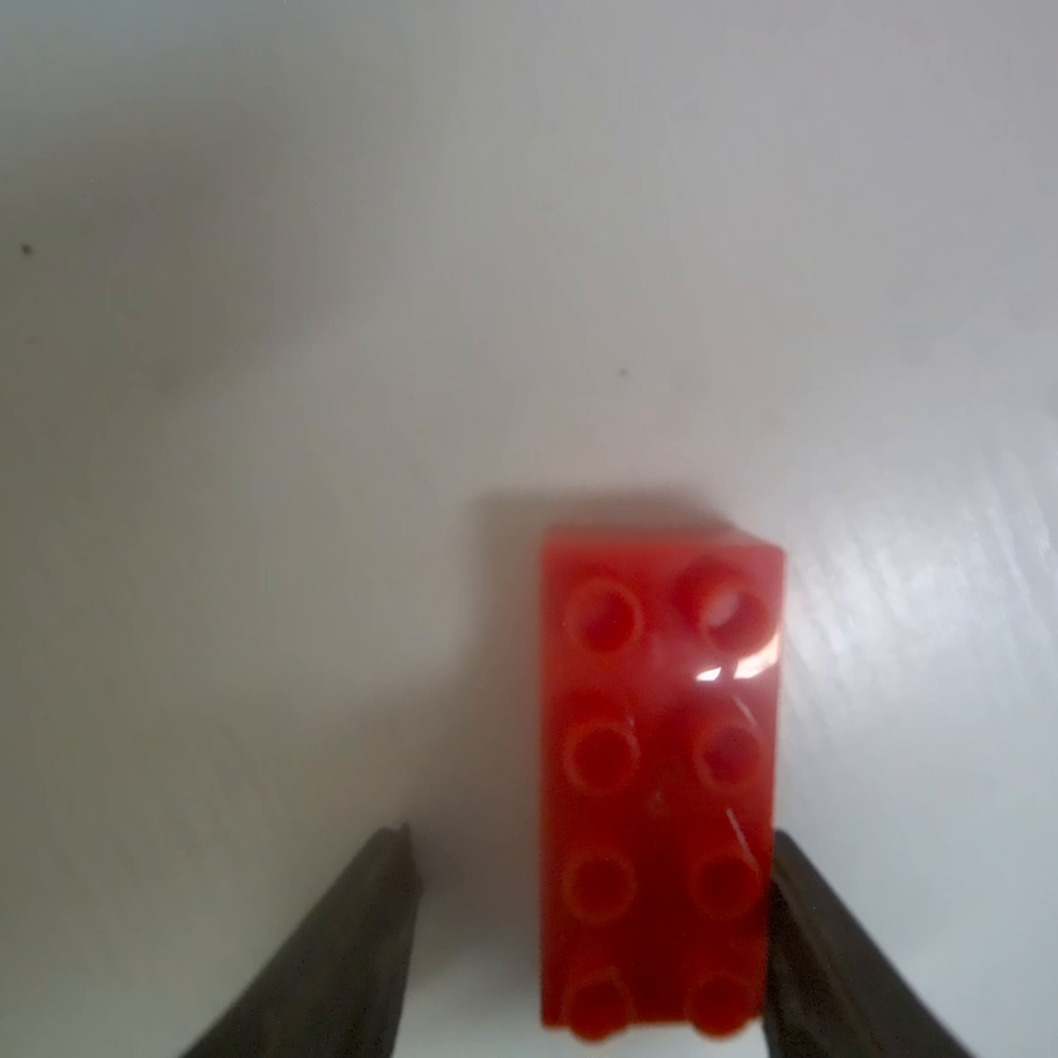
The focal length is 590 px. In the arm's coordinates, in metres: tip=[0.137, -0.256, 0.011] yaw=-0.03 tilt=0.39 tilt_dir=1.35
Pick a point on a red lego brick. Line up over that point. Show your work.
Red lego brick: at (659, 648)
Spot straight below the gripper: (584, 860)
Gap right in the image ≈ 0.009 m
Gap up in the image ≈ 0.037 m
Image right, in the arm's axes = (cos(yaw), sin(yaw)) = (cos(-0.03), sin(-0.03)) = (1.000, -0.030)
Image up, in the arm's axes = (-sin(yaw), cos(yaw)) = (0.030, 1.000)
Move = gap right × image right + gap up × image up = 0.009 × (1.000, -0.030) + 0.037 × (0.030, 1.000) = (0.010, 0.037) m
New position = tip + move = (0.137, -0.256) + (0.010, 0.037) = (0.147, -0.219) m
Distance to move = √(0.010² + 0.037²) = 0.038 m
Lined up before moving (within 0.02 m)? 0.038 ≥ 0.02, so no
